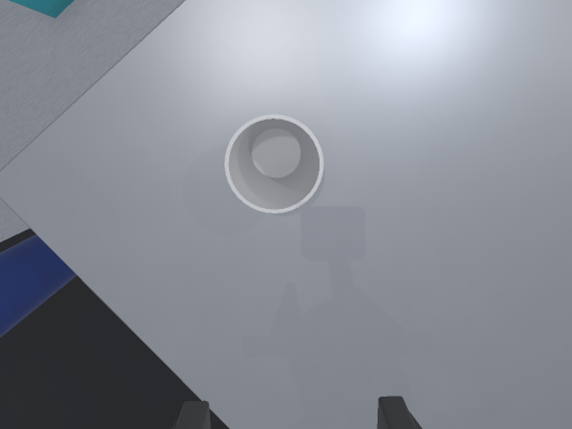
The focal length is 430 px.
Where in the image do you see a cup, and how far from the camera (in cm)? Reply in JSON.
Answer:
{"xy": [274, 163], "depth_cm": 41.1}

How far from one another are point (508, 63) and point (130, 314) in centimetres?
44.5

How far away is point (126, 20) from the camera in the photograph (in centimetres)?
98.6

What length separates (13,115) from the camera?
103.6 cm

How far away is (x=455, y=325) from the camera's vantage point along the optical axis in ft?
1.501

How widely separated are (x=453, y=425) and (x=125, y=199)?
0.434 m

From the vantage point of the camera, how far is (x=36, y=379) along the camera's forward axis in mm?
651

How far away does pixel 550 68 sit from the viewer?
395 mm

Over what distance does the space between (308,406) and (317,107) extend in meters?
0.323

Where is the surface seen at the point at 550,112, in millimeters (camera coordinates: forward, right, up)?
(404, 248, 96)

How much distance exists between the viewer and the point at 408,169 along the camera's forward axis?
0.417 meters

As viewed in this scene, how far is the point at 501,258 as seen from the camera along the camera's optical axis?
439 millimetres

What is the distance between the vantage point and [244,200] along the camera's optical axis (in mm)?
334

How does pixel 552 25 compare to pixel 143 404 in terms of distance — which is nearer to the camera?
pixel 552 25

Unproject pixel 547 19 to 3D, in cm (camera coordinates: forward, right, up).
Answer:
(38.5, 23.4, 17.4)

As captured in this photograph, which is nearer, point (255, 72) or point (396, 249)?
point (255, 72)

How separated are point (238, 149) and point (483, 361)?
13.82 inches
